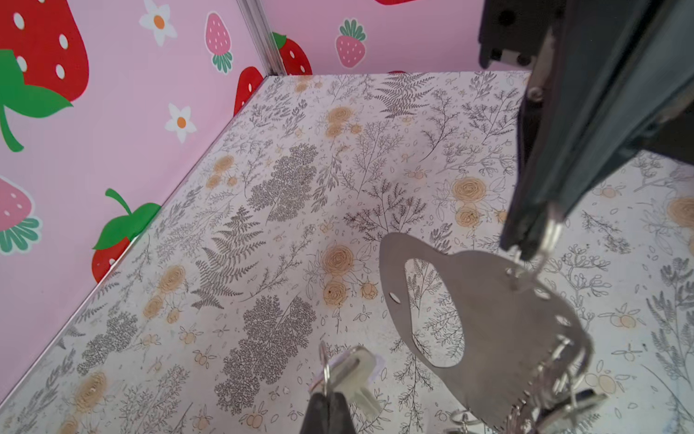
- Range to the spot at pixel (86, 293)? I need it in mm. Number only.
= 460
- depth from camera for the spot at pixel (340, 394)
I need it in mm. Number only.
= 88
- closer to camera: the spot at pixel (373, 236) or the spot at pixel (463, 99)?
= spot at pixel (373, 236)
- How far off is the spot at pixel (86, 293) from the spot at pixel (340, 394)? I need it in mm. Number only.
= 552
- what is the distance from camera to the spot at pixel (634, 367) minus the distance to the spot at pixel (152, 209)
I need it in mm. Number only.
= -277
